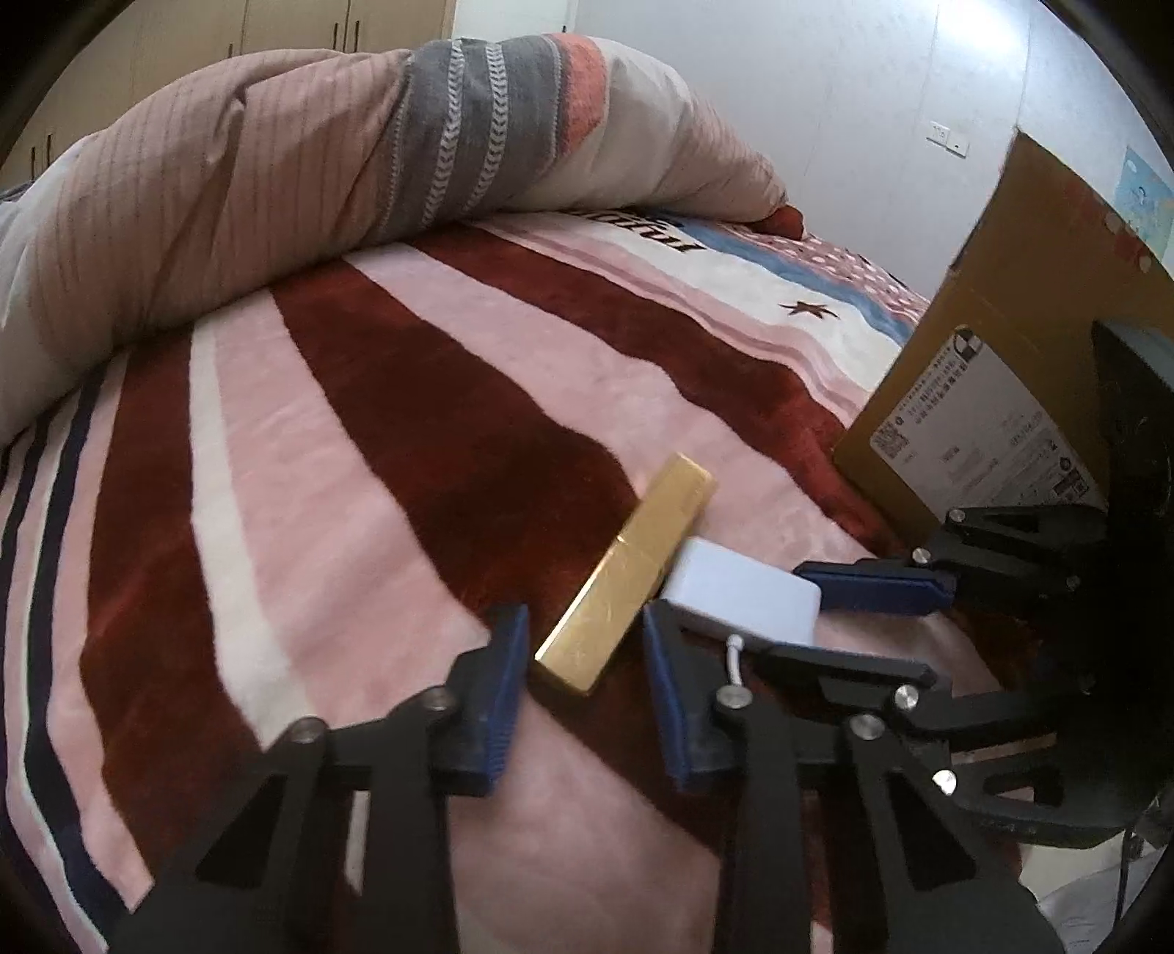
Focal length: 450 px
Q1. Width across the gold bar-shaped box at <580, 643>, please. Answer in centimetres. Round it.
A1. ~2 cm.

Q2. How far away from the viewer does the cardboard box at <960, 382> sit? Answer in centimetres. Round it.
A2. ~12 cm.

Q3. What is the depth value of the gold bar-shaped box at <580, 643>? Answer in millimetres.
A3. ~112 mm.

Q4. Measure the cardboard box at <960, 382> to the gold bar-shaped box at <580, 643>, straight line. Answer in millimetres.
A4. ~167 mm.

